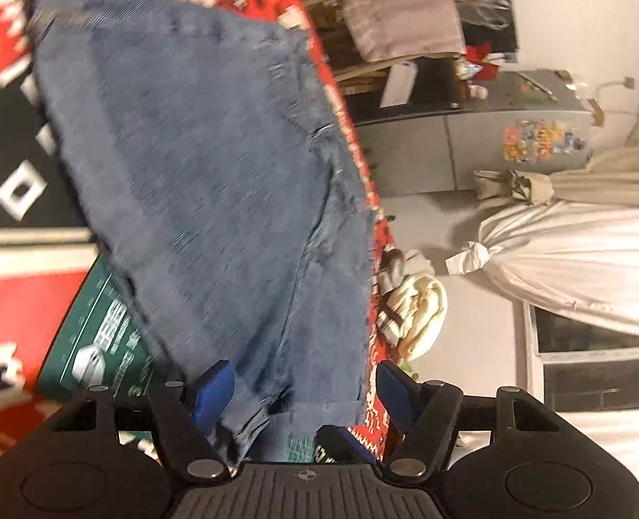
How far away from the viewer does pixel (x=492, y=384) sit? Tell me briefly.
Pixel (x=492, y=384) has a depth from the camera of 1.28 m.
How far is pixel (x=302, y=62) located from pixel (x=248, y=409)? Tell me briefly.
Pixel (x=302, y=62) and pixel (x=248, y=409) sit about 0.35 m from each other.
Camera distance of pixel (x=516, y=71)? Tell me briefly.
Measured from the camera, pixel (x=516, y=71) is 1.64 m away.
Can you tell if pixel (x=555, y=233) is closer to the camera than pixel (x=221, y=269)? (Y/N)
N
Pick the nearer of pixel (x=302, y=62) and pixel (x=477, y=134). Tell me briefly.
Pixel (x=302, y=62) and pixel (x=477, y=134) differ in depth, and the closer of them is pixel (x=302, y=62).
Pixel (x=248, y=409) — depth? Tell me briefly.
The distance between the lens and pixel (x=248, y=409) is 0.20 m.
